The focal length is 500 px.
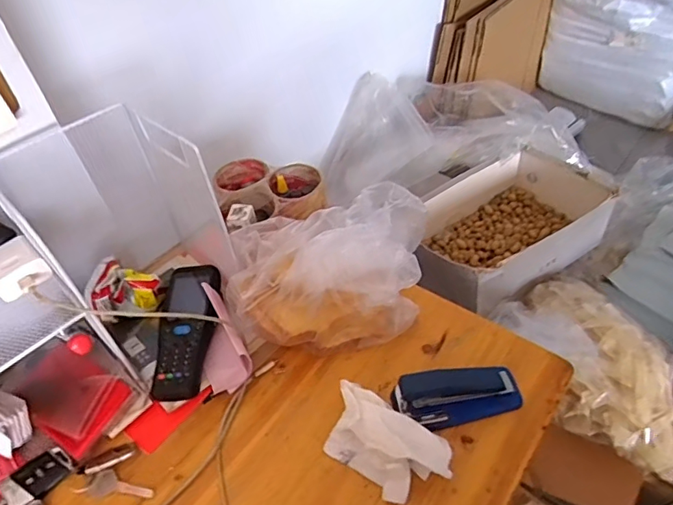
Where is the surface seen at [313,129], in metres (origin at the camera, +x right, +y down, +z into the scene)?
(-0.055, -0.292, 1.196)

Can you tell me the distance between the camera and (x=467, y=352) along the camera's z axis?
1.909ft

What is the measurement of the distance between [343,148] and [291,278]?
702 millimetres

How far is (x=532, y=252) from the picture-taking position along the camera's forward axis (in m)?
0.943

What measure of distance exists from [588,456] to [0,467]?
2.432 feet

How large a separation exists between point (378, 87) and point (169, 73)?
1.648ft

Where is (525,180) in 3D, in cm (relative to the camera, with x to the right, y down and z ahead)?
(39.9, -15.3, 106.5)

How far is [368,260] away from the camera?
55.0 cm

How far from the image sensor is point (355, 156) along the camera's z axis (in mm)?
1177

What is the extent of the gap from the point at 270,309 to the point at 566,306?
0.540 meters

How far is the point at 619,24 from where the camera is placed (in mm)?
1577

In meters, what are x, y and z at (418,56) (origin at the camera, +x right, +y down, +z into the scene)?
(0.224, -0.535, 1.378)

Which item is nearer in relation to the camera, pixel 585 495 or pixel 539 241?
pixel 585 495

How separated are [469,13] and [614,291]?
0.869 meters

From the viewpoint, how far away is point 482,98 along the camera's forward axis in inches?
48.21

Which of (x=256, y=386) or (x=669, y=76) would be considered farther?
(x=669, y=76)

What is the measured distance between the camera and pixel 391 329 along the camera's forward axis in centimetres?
58.8

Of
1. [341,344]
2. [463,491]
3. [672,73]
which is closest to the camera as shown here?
[463,491]

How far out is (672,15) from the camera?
1.508 m

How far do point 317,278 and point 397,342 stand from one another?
0.140 m

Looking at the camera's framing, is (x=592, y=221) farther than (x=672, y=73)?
No

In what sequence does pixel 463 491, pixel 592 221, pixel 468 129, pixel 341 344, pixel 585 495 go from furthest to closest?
pixel 468 129, pixel 592 221, pixel 585 495, pixel 341 344, pixel 463 491

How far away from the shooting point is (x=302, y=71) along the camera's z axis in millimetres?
1147
